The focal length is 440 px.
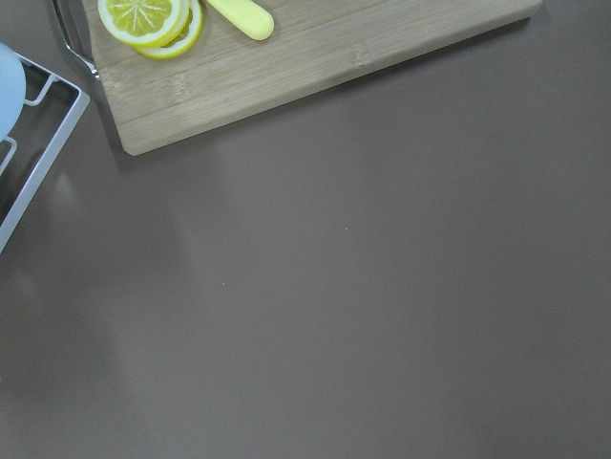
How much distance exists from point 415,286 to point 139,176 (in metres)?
0.223

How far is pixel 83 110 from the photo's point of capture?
33.7 centimetres

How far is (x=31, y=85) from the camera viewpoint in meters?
0.332

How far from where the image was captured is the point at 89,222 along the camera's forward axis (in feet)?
1.090

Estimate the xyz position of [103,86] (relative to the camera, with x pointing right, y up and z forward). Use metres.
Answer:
(-0.148, 0.106, 0.325)

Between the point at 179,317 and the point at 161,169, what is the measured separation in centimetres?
11.2

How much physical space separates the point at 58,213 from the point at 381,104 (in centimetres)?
25.7

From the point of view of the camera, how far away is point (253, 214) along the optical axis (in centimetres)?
33.4

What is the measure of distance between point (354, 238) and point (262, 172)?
86mm

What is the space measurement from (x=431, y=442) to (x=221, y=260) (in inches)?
8.03

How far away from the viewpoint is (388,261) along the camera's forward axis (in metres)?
0.333

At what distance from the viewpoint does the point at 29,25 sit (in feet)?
1.119

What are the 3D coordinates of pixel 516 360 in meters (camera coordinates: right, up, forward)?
(0.156, -0.096, 0.329)

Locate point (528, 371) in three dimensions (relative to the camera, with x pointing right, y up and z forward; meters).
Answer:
(0.165, -0.103, 0.329)

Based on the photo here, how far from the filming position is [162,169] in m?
0.335

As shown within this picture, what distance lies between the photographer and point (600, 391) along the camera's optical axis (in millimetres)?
329

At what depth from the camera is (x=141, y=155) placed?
33.6cm

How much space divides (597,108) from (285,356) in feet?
0.999
